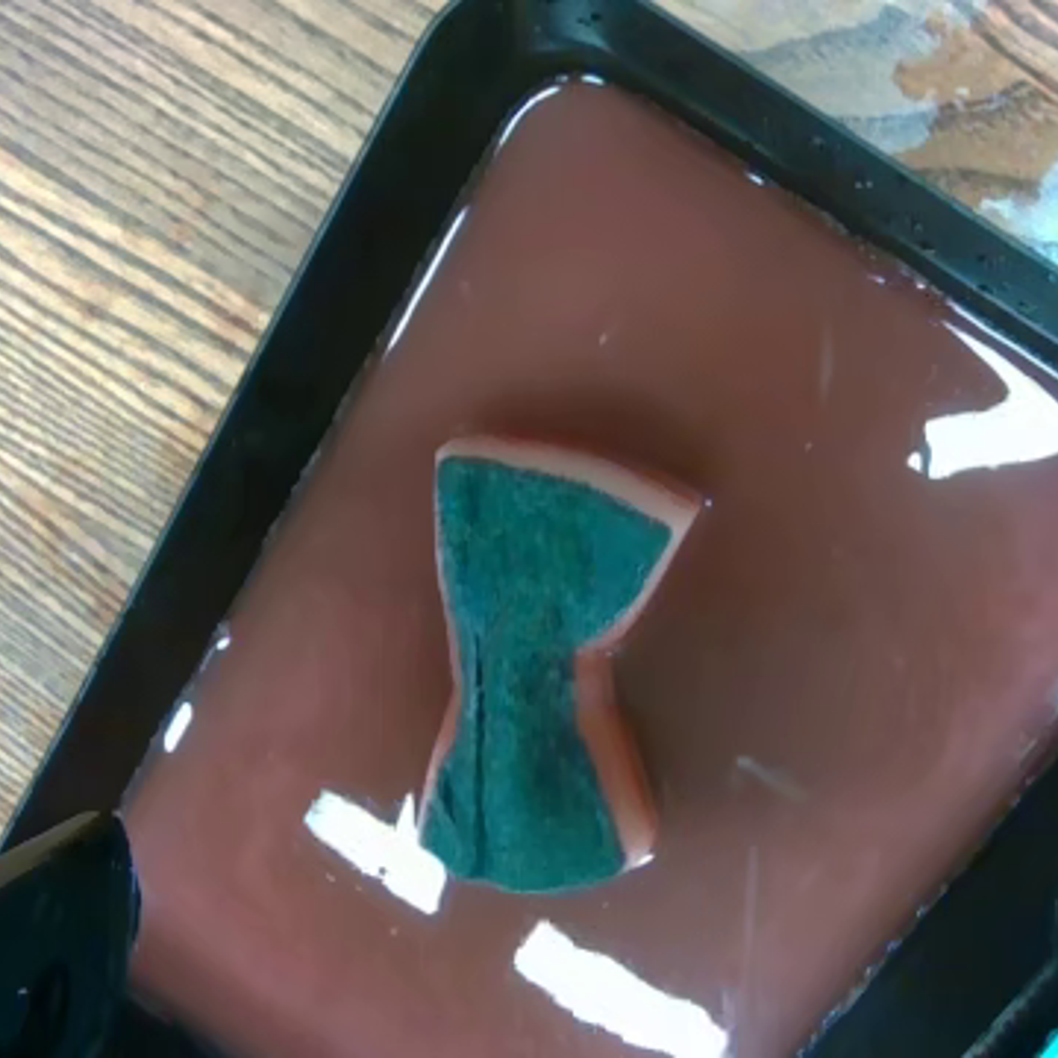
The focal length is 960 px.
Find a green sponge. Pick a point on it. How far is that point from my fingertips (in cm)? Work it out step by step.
Where the fingertips would meet: pixel (591, 870), depth: about 9.5 cm
Green sponge: pixel (559, 527), depth: about 18.9 cm
Ahead = object depth - fingertip depth = 18.9 - 9.5 = 9.4 cm
Right of the fingertips: about -0.7 cm
Down from the fingertips: about -3.5 cm
Total distance = sqrt(ahead^2 + right^2 + down^2) = sqrt(9.4^2 + (-0.7)^2 + (-3.5)^2) = 10.1 cm
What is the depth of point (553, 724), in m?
0.20
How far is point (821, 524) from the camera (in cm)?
20.7
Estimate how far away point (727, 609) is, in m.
0.21
